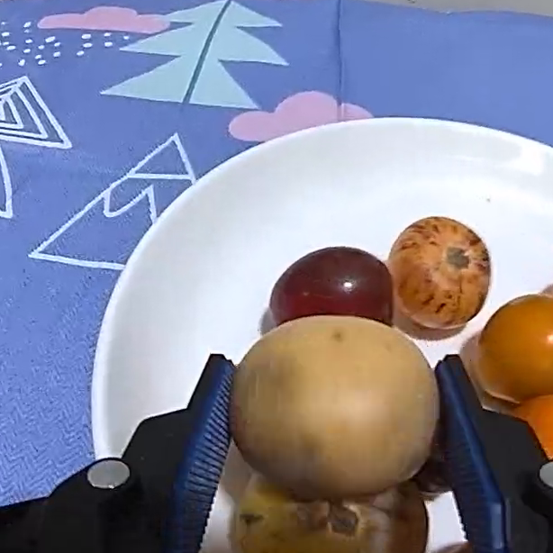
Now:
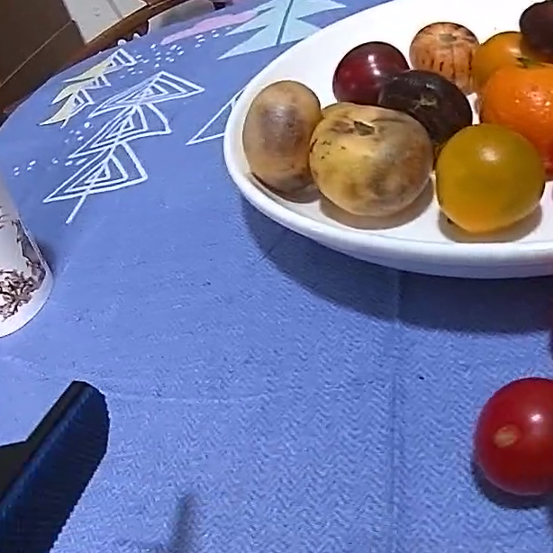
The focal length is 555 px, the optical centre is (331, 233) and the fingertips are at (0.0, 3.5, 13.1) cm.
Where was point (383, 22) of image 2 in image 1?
[349, 162]
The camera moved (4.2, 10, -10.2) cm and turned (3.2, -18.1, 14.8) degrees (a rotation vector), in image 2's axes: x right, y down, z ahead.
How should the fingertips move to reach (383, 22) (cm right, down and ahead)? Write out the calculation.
In image 1: (349, 162)
Lens distortion: too large to triangulate
Depth ≈ 32.8 cm
Right of the camera ≈ 3.2 cm
Down from the camera ≈ -13.2 cm
From the fingertips = (right, down, depth) − fingertips = (3.2, -13.2, 32.8) − (0.0, 3.5, 13.1) = (3.2, -16.7, 19.7) cm
Between the fingers? no
